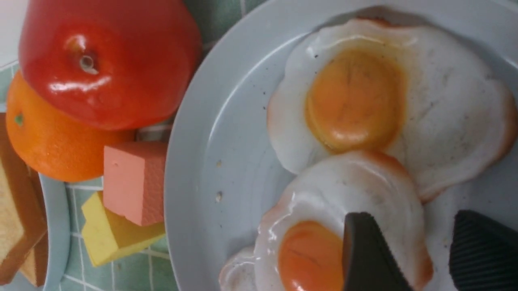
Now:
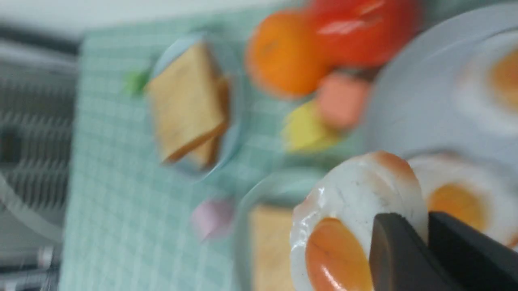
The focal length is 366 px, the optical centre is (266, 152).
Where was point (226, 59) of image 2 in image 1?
hidden
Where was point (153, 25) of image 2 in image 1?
out of view
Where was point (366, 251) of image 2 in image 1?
moved
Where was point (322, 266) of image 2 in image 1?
moved
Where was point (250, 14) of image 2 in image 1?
hidden
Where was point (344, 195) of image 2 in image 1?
moved
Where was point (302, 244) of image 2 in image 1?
moved
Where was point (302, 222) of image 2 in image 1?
moved
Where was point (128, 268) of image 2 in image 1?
out of view
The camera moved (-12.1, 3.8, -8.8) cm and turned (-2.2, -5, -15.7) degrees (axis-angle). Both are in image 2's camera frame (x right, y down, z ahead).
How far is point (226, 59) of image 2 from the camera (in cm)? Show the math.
Match in image 1: hidden, so can't triangulate
Depth by eye ≈ 40.6 cm
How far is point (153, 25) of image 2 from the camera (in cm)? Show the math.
Match in image 1: out of view, so can't triangulate
Depth by eye ≈ 53.8 cm
